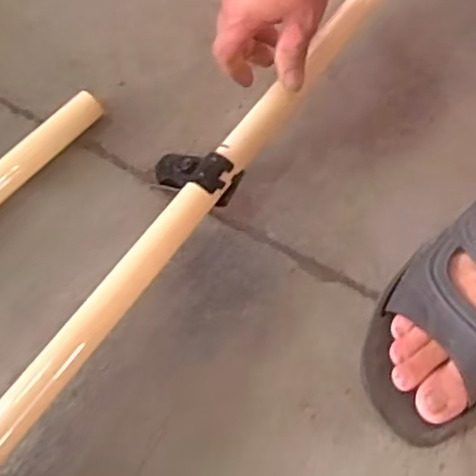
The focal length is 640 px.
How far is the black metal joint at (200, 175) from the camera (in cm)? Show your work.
Edges: (158, 160), (236, 189)
Actual size: about 6.9 cm
Apparent size = sqrt((236 - 158)^2 + (189 - 160)^2) = 83 px
Depth = focal length * actual size / apparent size = 640 * 6.9 / 83 = 53.2 cm
